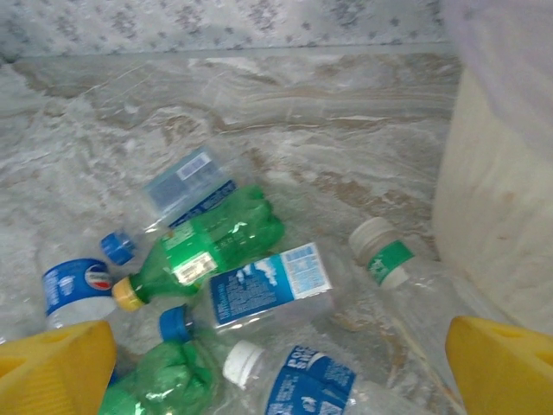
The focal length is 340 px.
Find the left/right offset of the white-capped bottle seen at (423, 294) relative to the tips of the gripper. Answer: Right: 0.121 metres.
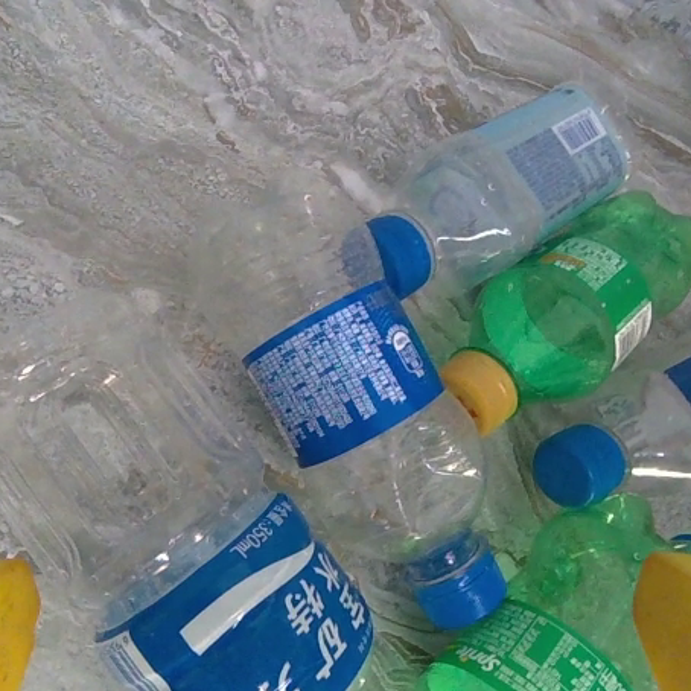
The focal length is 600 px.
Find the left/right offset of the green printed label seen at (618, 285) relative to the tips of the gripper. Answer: Right: 0.112 metres.
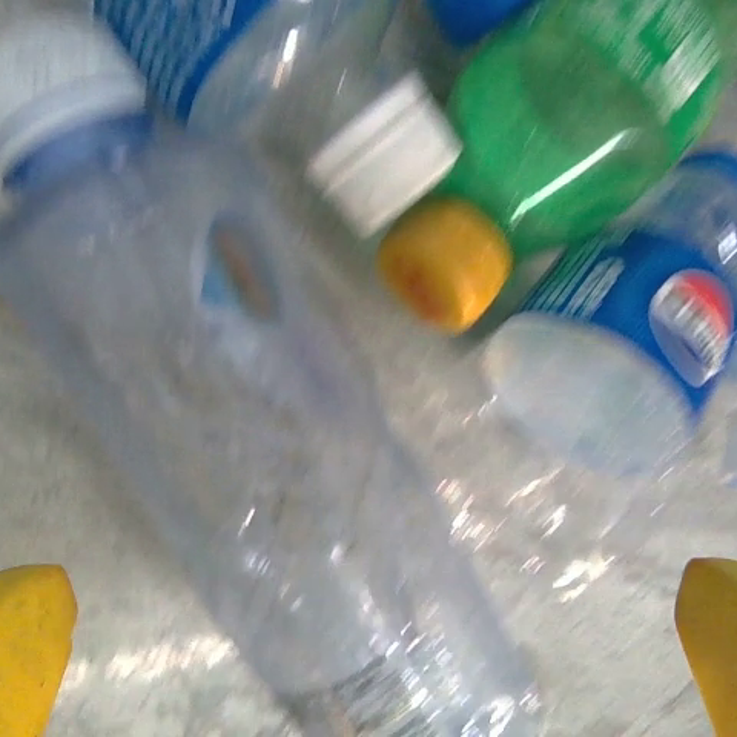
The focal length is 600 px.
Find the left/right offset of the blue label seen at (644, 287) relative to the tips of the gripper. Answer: Right: 0.067 metres.
